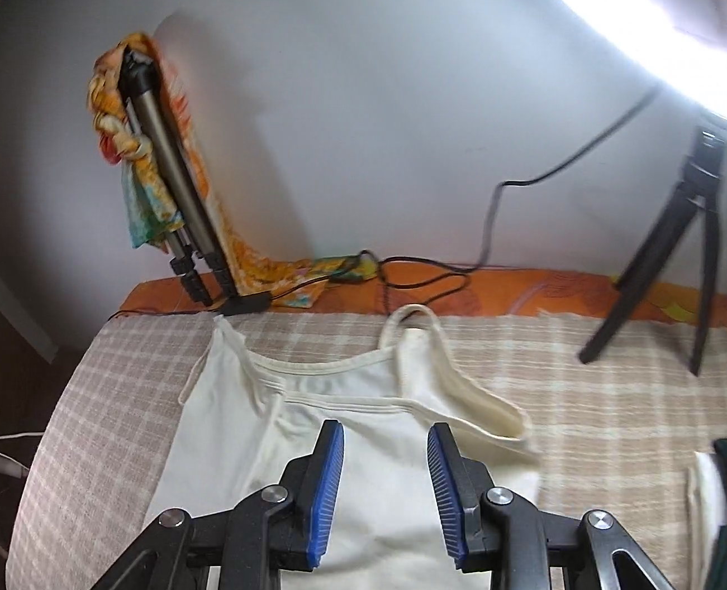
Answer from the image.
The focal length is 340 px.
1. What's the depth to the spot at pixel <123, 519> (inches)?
It's about 8.0 inches away.
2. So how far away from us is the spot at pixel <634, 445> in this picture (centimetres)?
16.8 centimetres or so.
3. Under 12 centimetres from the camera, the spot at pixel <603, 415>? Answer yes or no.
No
